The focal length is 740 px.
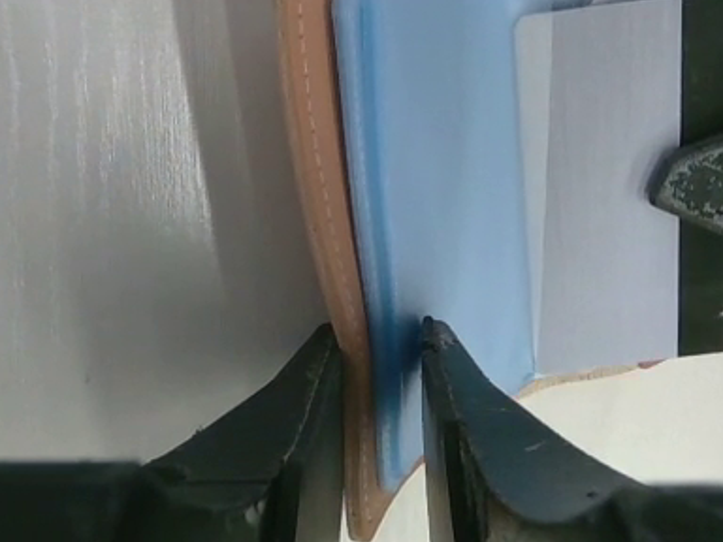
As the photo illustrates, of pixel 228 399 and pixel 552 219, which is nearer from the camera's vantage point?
pixel 228 399

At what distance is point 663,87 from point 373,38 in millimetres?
73

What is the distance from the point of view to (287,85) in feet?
0.416

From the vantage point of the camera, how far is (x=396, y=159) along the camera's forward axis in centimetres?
13.5

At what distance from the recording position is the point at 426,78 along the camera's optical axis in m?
0.135

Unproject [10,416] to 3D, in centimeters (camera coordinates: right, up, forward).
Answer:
(-5.8, -2.4, 12.3)

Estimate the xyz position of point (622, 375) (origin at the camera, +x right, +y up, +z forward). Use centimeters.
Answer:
(7.4, -3.0, 20.7)

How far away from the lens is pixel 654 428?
0.222 m

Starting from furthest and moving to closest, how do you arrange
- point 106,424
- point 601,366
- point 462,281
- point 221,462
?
point 601,366
point 462,281
point 106,424
point 221,462

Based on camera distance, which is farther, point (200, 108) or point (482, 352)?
point (482, 352)

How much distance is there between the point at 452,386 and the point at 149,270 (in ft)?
0.188

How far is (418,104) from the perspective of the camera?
0.135 m

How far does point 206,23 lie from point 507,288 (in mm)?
85

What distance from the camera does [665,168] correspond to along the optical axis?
0.532 ft

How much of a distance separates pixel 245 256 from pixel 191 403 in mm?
30

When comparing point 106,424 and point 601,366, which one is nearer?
point 106,424

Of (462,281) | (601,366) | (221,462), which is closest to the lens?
(221,462)

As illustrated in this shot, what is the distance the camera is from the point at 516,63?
0.150m

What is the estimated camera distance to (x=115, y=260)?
0.410 ft

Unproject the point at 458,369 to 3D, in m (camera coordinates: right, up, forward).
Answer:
(0.015, -0.015, 0.113)

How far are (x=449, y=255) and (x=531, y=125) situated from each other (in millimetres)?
34

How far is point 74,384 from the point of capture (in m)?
0.127

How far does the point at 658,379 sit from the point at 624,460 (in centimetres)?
2.6
